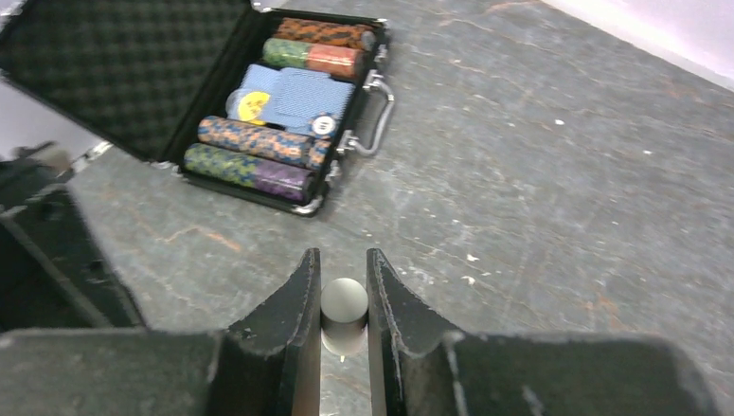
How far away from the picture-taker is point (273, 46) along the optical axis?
565 mm

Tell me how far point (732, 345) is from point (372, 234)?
0.354 meters

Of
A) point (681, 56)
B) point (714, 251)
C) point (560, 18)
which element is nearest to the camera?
point (714, 251)

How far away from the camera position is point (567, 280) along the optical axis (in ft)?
1.405

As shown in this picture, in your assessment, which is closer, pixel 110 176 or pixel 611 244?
pixel 611 244

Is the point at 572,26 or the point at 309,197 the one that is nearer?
the point at 309,197

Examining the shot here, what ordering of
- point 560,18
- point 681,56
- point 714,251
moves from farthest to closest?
point 560,18
point 681,56
point 714,251

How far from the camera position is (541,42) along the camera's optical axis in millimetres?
552

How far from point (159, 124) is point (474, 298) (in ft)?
1.463

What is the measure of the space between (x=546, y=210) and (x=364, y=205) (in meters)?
0.206

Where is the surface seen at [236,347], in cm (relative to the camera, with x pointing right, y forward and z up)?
(-1.3, 3.9, -1.4)

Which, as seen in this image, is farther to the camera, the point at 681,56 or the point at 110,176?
the point at 110,176

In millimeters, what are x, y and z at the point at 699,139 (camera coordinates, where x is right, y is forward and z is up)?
(368, 466, 76)

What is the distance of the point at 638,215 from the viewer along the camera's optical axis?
1.452ft

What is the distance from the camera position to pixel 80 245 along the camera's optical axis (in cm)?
15.1

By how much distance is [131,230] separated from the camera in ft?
1.763

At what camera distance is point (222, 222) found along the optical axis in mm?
520

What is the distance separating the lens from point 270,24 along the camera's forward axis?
1.986 feet

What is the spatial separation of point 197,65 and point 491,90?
0.400 metres

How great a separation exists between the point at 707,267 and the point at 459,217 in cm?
24.2

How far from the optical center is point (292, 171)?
18.85 inches

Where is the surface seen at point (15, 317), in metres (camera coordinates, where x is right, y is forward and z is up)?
(-0.145, 0.161, -0.045)

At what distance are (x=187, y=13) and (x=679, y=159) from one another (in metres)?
0.630
